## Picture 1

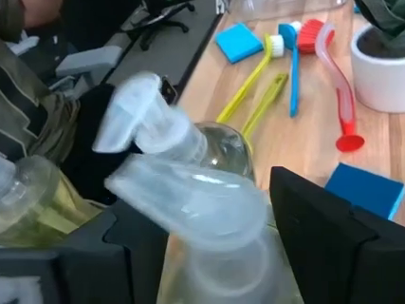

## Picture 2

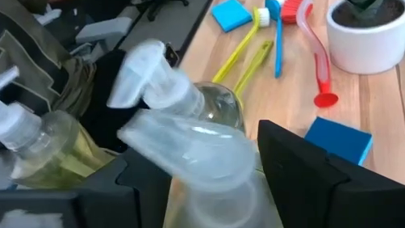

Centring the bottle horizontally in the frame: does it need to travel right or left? Right.
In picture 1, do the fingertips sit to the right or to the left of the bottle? Right.
